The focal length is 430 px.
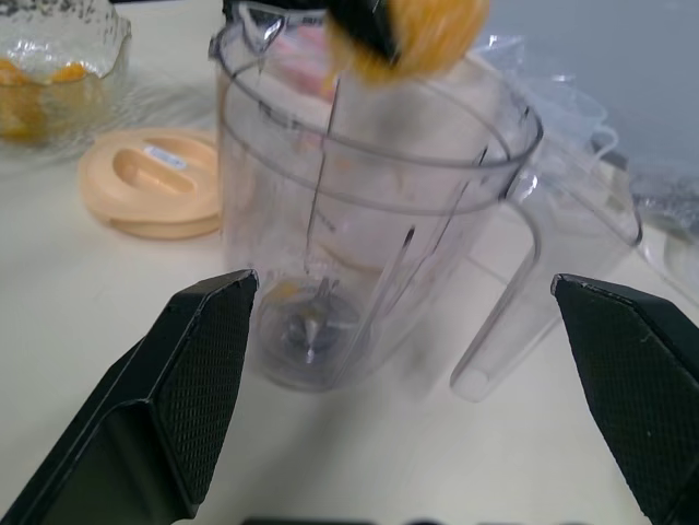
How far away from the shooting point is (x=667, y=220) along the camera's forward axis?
505 mm

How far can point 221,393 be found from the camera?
78 mm

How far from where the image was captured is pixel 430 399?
0.271 m

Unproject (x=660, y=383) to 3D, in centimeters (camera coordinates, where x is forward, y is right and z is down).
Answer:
(6.6, 4.8, 1.9)

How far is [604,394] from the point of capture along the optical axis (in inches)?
3.21

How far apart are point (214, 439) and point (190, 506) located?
11 mm

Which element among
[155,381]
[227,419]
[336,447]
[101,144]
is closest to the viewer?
[155,381]

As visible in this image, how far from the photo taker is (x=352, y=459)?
0.763 ft

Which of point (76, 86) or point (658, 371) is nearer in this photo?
point (658, 371)

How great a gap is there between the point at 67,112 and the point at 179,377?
387 millimetres

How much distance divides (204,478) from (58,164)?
0.362m

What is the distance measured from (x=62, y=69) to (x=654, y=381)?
511 mm

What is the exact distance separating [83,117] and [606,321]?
0.420 metres

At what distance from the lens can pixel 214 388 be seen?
0.245 ft

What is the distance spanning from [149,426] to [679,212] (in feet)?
2.009

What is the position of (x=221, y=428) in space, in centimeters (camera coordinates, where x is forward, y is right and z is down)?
(7.8, -2.3, 3.0)

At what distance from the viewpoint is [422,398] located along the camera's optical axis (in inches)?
10.65

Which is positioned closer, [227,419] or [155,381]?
[155,381]

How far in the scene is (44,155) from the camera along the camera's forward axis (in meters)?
0.347

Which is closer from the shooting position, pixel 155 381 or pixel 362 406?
pixel 155 381

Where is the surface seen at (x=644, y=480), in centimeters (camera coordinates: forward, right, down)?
(6.9, 4.8, 3.5)

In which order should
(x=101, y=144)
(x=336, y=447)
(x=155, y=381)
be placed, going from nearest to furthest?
(x=155, y=381)
(x=336, y=447)
(x=101, y=144)

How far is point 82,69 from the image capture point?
417 mm
